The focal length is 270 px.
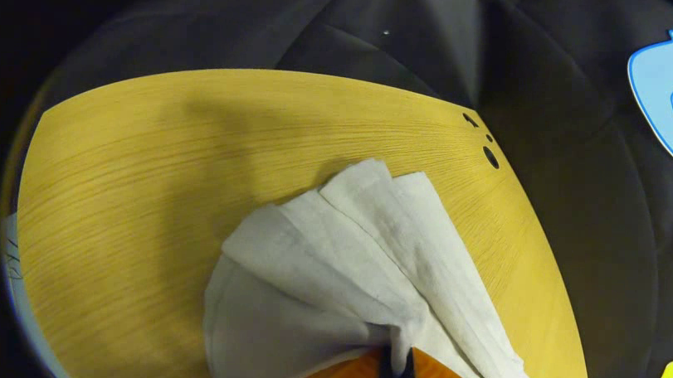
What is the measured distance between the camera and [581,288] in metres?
0.395

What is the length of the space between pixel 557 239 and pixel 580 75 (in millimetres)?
436

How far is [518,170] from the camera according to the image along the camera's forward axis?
1.663 feet

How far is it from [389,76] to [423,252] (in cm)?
51.8

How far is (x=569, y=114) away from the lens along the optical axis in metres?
0.359

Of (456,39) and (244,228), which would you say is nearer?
(244,228)

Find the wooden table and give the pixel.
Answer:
[134,205]

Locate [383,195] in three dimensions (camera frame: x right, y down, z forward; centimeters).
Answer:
(3.3, 0.5, 18.2)

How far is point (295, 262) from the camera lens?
0.124 metres

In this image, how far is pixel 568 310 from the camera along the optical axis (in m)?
0.392

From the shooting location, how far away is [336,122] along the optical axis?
21.1 centimetres

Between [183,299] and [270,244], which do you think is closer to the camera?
[183,299]

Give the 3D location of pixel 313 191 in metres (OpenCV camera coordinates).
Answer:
(-0.014, 0.001, 0.160)

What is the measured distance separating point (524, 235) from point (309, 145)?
0.418m

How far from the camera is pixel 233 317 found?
9.9 cm

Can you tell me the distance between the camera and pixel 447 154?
0.318 metres

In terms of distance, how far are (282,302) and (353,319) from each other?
3.7 cm

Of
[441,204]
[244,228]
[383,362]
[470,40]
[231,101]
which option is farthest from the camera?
[470,40]
